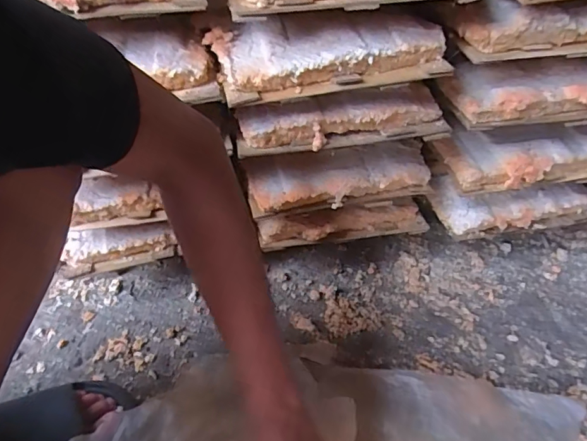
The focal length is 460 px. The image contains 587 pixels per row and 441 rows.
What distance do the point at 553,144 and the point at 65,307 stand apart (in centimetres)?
67.2

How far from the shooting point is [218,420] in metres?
0.497

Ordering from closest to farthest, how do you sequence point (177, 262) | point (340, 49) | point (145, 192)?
point (340, 49) → point (145, 192) → point (177, 262)

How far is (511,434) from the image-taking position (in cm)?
47.6

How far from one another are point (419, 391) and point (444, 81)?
13.66 inches

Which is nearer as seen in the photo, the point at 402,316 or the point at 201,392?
the point at 201,392

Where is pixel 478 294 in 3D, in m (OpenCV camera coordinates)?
(0.256, 0.102, 0.642)

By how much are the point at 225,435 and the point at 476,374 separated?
0.978 ft

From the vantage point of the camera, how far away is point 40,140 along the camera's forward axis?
23.1cm

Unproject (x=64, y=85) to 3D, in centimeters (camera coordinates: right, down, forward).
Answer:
(-11.4, -6.7, 22.4)

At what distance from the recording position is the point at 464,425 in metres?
0.487

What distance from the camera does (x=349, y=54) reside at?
0.419m

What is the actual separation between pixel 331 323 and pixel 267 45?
0.360m

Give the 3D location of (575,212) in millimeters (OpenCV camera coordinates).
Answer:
(377, -11, 615)

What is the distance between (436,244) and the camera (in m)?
0.707

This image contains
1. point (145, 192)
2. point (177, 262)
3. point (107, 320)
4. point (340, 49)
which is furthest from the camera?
point (177, 262)

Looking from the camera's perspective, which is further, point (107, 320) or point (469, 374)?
point (107, 320)

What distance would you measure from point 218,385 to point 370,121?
1.145 ft

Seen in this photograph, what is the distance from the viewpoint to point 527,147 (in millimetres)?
564

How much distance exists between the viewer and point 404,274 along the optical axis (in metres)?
0.671

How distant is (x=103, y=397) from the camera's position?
51.5cm

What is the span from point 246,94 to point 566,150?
0.399 meters

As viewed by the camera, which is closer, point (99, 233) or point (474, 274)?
point (99, 233)
